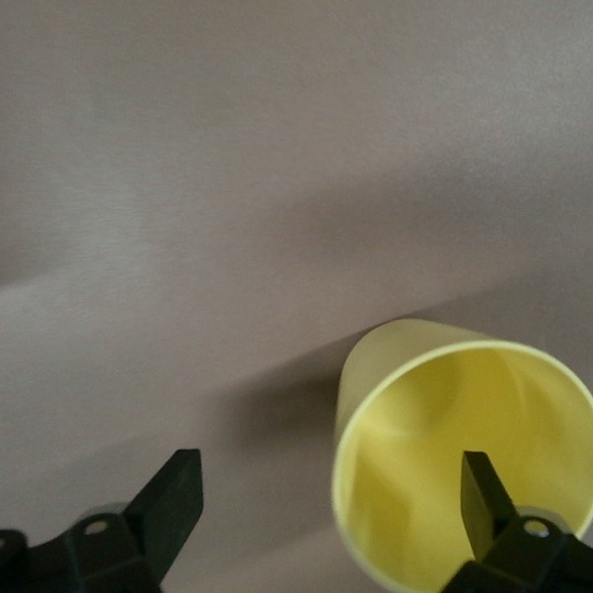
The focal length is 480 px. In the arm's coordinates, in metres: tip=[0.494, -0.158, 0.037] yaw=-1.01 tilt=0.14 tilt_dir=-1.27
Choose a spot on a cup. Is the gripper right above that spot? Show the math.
Cup: pixel (433, 392)
Going straight down, the gripper lands at: (324, 436)
Offset right in the picture ≈ 0.047 m
Offset up in the picture ≈ 0.018 m
Picture right, in the arm's axes = (cos(yaw), sin(yaw)) = (cos(-1.01), sin(-1.01)) = (0.532, -0.847)
Picture up, in the arm's axes = (-sin(yaw), cos(yaw)) = (0.847, 0.532)
Move = offset right × picture right + offset up × picture up = 0.047 × (0.532, -0.847) + 0.018 × (0.847, 0.532) = (0.040, -0.030) m
Target = tip + move = (0.494, -0.158) + (0.040, -0.030) = (0.534, -0.188) m
Length of the move = √(0.040² + (-0.030)²) = 0.050 m
Lined up (within 0.02 m)? 0.050 ≥ 0.02, so no
